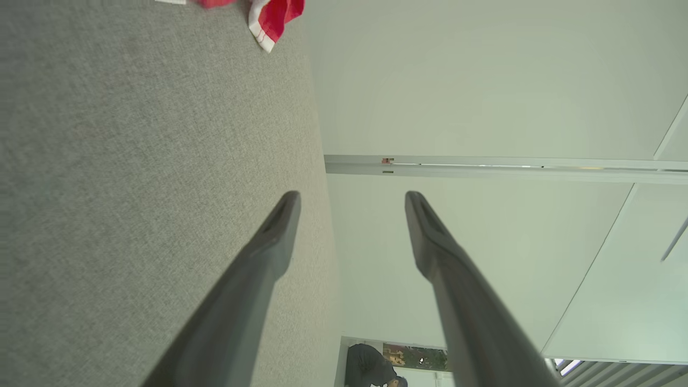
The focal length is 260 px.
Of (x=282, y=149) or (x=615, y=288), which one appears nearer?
(x=282, y=149)

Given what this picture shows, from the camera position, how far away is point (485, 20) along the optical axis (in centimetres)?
58.4

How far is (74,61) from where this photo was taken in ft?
0.339

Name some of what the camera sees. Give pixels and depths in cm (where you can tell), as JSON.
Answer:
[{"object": "garment", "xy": [274, 16], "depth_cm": 22.5}, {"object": "person", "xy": [371, 365]}]

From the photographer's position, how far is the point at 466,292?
66 mm

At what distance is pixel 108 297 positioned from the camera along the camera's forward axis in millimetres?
126

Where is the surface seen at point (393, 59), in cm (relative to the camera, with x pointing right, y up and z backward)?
(12.7, 31.9, -66.4)

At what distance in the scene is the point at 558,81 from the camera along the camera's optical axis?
0.619 m

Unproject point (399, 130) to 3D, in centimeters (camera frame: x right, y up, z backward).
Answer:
(16.2, 15.7, -76.2)

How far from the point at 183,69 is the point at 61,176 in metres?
0.087

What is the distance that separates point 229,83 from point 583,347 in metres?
1.749

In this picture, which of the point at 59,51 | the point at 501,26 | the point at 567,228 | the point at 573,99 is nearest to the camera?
the point at 59,51

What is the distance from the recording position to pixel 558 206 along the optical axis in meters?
0.802

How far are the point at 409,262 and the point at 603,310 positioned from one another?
2.693 ft

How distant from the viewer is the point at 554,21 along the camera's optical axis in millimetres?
553

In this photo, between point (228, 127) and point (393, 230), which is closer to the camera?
point (228, 127)

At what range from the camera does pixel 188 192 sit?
0.550ft

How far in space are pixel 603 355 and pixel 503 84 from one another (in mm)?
1454
